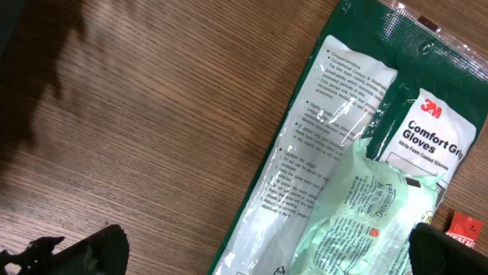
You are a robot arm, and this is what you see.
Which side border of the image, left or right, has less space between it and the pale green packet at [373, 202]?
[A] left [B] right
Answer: [B] right
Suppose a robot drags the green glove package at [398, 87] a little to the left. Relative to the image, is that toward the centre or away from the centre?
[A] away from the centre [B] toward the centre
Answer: [B] toward the centre
